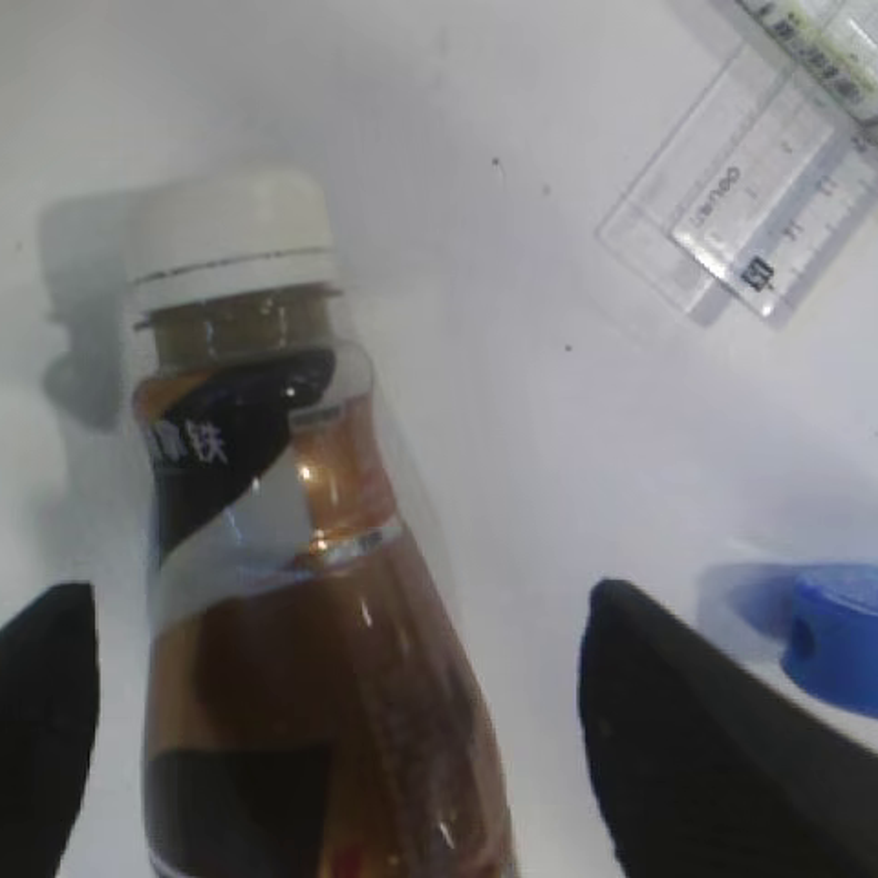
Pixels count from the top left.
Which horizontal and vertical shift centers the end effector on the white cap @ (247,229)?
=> 13 mm left / 51 mm up.
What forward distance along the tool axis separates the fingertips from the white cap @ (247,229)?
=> 27 mm.
